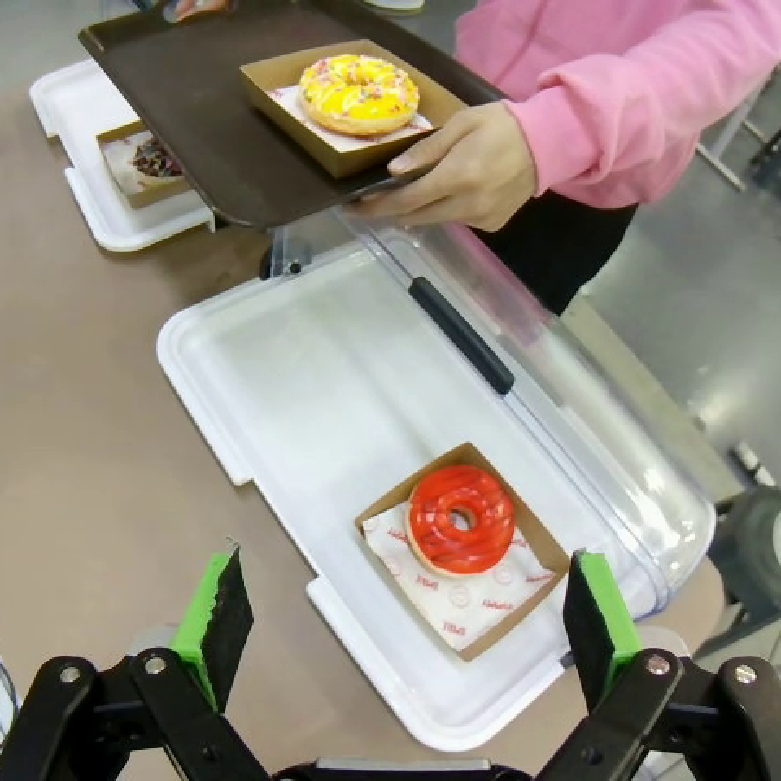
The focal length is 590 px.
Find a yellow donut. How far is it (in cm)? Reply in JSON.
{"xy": [352, 93], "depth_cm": 39.1}
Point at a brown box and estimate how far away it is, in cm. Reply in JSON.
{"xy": [547, 549], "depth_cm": 48.4}
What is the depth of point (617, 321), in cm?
200.1
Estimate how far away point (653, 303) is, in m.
2.084
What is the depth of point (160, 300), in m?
0.563
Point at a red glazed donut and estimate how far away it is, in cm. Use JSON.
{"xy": [464, 488], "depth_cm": 48.0}
